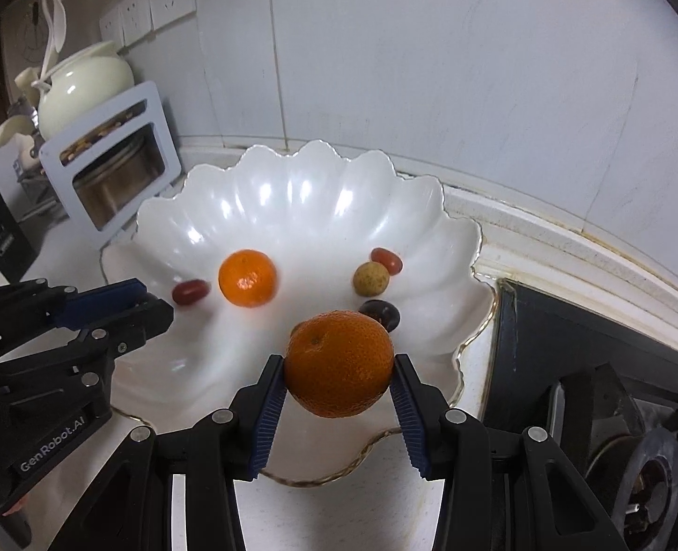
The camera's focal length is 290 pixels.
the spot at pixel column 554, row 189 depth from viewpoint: 8.3in
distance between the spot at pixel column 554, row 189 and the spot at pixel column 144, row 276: 14.8in
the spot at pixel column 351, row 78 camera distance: 8.8in
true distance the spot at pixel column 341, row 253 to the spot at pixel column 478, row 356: 5.6in
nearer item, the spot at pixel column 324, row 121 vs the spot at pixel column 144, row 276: the spot at pixel column 144, row 276
